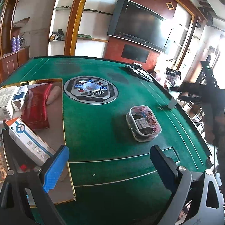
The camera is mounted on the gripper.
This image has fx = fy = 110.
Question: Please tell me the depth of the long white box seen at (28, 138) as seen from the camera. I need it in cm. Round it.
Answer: The long white box seen at (28, 138) sits about 13 centimeters away.

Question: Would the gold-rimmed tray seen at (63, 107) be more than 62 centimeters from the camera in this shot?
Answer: no

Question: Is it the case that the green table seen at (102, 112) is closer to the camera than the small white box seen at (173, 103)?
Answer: yes

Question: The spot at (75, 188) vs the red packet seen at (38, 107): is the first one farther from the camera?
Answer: no

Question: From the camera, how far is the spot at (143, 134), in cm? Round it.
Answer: It's roughly 23 centimeters from the lens.

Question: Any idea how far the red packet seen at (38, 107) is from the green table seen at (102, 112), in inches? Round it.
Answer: About 6 inches, straight-line.

